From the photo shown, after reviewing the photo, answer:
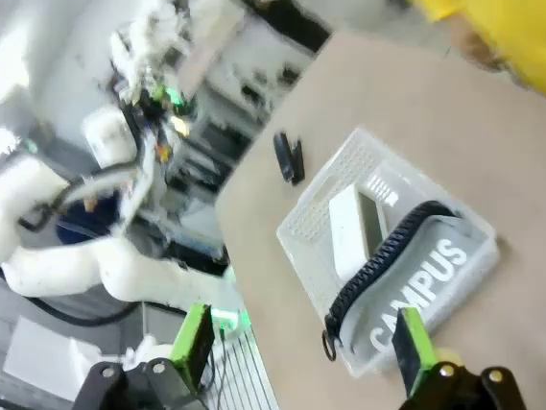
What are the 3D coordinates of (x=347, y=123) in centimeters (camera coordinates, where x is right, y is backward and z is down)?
(14.5, -65.2, -15.8)

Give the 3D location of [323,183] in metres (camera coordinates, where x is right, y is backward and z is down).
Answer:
(0.079, -0.535, -0.033)

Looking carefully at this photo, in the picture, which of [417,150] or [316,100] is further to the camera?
[316,100]

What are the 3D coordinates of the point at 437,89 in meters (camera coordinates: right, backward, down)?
(0.264, -0.499, -0.187)

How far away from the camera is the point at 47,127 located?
4.294 m

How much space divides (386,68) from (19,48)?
11.661 ft

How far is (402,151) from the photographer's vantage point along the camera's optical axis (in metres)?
0.515

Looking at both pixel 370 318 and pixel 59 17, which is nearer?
pixel 370 318

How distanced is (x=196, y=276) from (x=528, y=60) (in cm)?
84.2

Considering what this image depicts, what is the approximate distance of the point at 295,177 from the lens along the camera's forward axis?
27.49 inches

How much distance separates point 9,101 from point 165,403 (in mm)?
4257

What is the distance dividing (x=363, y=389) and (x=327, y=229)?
0.267 meters

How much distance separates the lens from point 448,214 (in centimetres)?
32.2

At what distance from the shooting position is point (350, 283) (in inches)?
13.87

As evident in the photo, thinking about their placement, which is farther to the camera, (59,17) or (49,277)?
(59,17)

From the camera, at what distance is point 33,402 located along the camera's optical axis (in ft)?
6.482

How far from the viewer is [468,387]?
0.085 metres

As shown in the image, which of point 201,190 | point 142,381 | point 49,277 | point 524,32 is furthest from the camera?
point 201,190

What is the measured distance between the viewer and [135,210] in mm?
2267

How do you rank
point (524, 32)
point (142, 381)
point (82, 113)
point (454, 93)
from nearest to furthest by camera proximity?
point (142, 381)
point (524, 32)
point (454, 93)
point (82, 113)

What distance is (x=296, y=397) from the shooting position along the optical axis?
47.4 centimetres

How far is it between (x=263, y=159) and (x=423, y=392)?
0.805 meters

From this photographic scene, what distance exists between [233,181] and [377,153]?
0.504 metres
